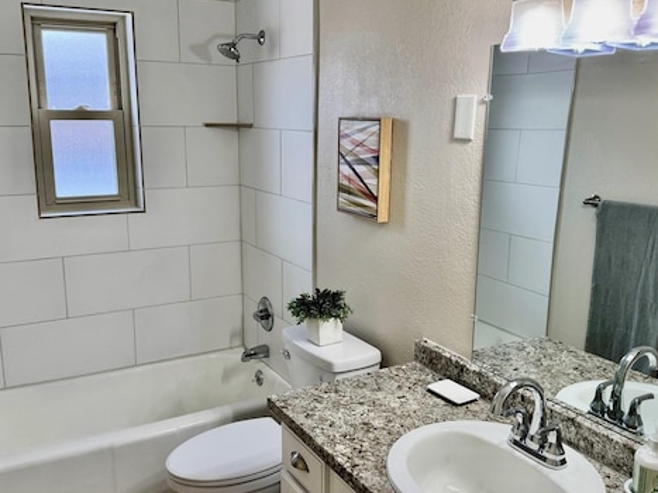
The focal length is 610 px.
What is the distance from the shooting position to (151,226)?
10.1ft

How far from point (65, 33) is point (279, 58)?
1028mm

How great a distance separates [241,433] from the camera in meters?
2.31

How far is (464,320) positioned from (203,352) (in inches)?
75.3

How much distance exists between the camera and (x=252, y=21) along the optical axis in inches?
113

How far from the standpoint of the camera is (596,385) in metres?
1.45

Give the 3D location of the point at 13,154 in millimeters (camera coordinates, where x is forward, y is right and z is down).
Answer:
(2701, -1408, -412)

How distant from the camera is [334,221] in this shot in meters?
2.40

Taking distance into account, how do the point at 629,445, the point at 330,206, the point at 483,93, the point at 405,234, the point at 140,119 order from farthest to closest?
1. the point at 140,119
2. the point at 330,206
3. the point at 405,234
4. the point at 483,93
5. the point at 629,445

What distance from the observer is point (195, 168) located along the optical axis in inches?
123

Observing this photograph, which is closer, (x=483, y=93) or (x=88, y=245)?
(x=483, y=93)

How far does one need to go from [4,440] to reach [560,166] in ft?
8.84

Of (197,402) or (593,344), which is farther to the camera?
(197,402)

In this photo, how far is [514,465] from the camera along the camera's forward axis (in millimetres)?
1420

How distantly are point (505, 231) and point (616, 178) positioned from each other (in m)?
0.35

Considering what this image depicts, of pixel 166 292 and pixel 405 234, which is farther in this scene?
pixel 166 292

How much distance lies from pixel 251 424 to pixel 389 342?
2.16ft

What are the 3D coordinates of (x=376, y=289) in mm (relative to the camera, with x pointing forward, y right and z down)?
(2199, 171, 154)

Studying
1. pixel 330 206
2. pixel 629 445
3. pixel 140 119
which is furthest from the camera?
pixel 140 119

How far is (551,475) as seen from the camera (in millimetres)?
1331

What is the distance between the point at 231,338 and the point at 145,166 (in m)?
1.07

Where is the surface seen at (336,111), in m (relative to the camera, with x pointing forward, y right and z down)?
(2.30, 0.03, -0.51)

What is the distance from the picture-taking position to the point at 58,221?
112 inches
